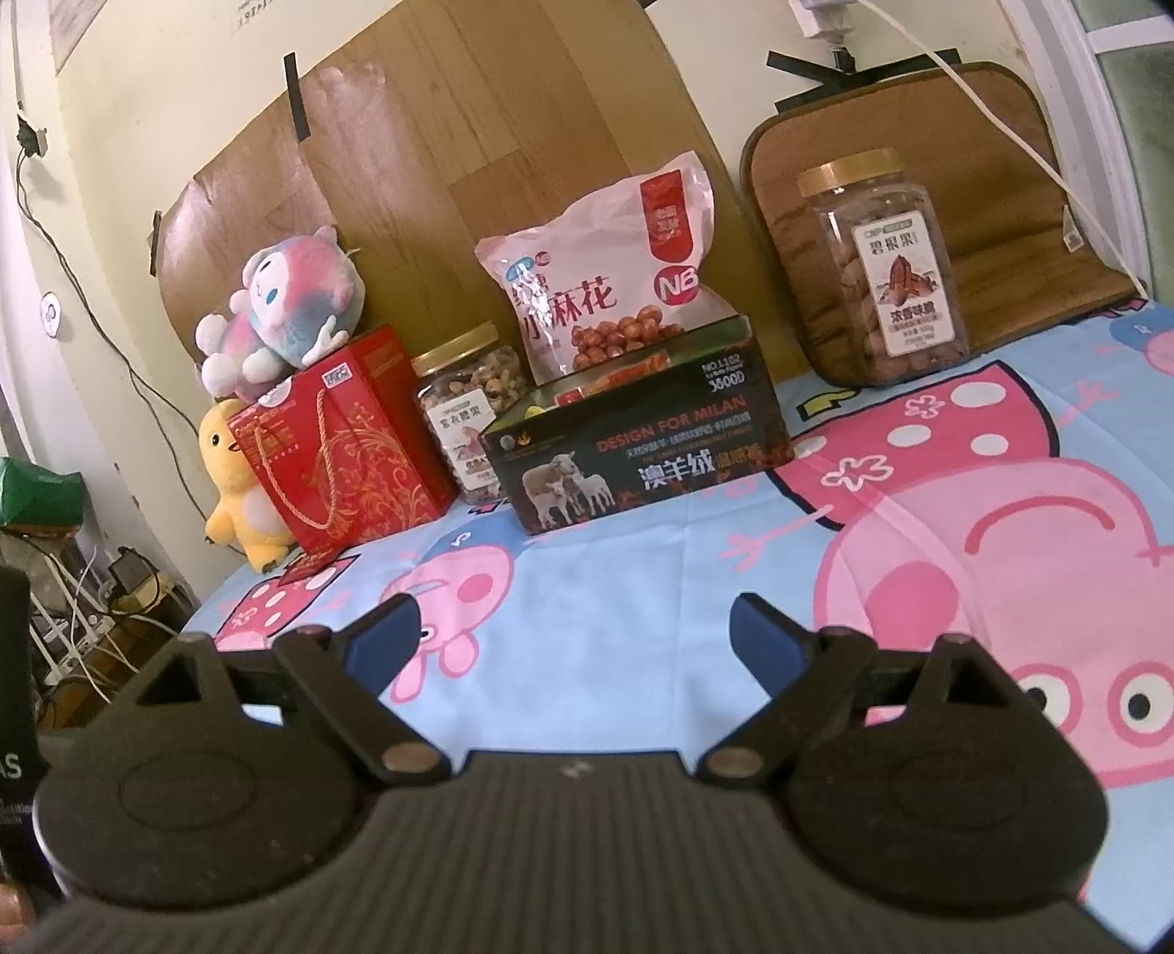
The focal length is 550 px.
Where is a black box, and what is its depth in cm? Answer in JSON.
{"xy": [670, 419], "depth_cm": 33.3}
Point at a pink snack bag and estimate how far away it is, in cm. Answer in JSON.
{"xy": [601, 282], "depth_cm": 45.7}
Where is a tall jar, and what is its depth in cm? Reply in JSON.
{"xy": [878, 223], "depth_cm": 30.2}
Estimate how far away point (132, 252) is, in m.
0.60
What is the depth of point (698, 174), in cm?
44.1
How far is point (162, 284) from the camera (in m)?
0.61
